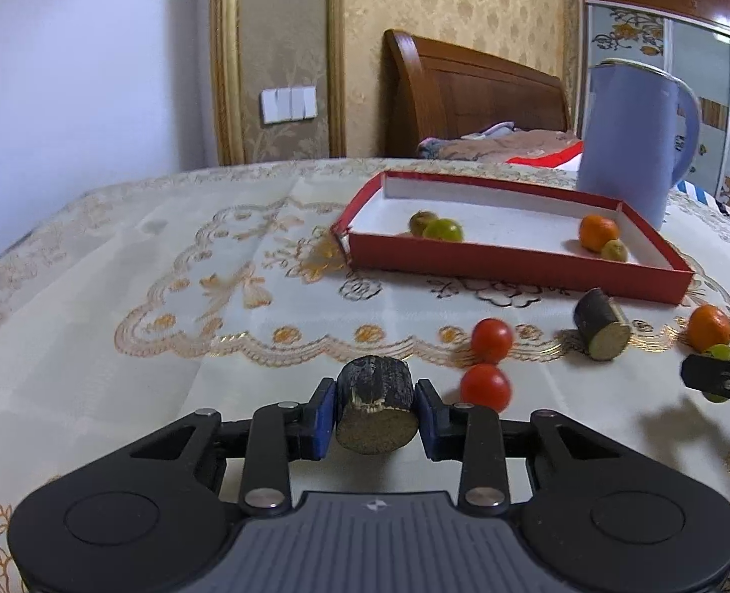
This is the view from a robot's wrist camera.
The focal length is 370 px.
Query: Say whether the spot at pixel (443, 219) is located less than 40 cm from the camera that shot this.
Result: Yes
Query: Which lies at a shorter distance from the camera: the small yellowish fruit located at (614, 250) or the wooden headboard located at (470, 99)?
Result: The small yellowish fruit
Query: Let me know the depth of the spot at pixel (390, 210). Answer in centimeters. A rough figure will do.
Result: Approx. 42 cm
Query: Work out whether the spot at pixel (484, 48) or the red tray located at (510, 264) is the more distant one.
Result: The spot at pixel (484, 48)
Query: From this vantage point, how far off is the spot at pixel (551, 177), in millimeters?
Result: Approx. 607 mm
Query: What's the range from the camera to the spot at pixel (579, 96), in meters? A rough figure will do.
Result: Approx. 2.59 m
